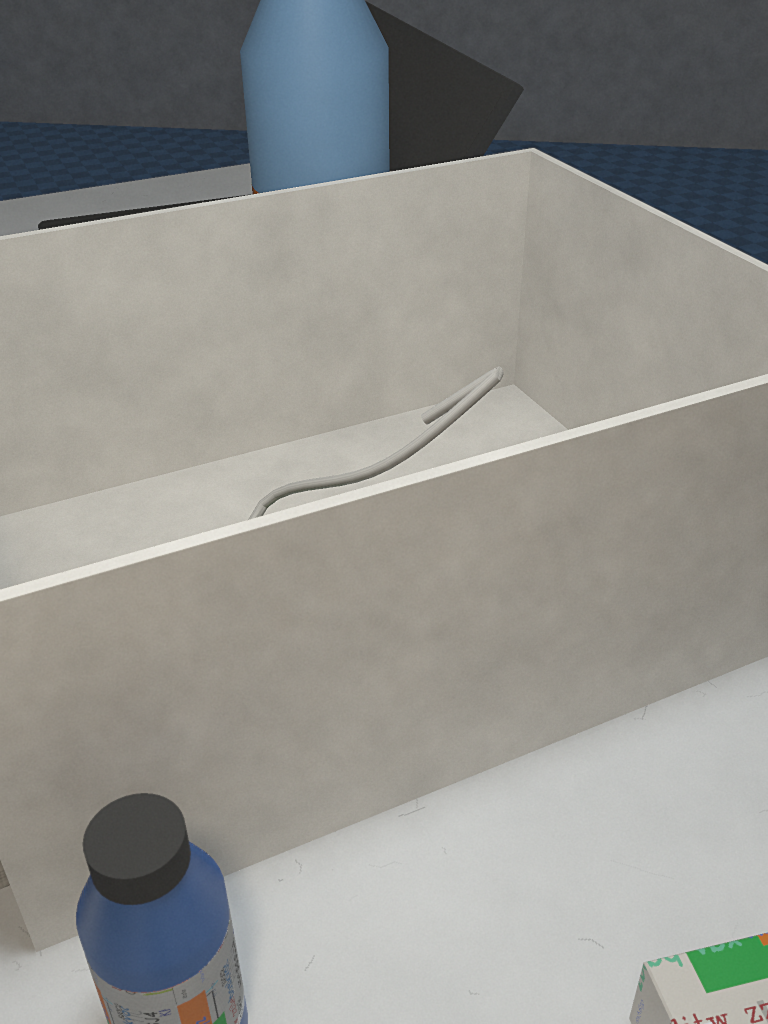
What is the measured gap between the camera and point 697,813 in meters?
0.441

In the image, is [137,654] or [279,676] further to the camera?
[279,676]

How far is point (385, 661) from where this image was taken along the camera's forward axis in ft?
1.278

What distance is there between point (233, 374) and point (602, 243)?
0.237 meters

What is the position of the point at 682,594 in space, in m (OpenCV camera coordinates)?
(0.133, 0.037, 0.453)

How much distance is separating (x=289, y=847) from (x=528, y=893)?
0.100 meters

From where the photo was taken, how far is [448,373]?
70.8cm

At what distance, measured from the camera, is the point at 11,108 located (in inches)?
153.25

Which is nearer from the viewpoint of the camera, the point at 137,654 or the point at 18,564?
the point at 137,654

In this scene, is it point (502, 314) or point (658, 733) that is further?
point (502, 314)

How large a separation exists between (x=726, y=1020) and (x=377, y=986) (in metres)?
0.125

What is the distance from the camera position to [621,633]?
449mm

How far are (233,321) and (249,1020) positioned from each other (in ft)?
1.276

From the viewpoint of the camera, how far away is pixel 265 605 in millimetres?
347

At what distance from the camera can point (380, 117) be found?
0.606m

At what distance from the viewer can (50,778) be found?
34.6 centimetres

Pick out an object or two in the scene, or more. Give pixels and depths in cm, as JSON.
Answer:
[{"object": "bottle", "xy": [157, 920], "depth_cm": 30.1}]

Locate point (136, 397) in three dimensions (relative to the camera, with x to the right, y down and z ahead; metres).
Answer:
(-0.149, -0.069, 0.613)
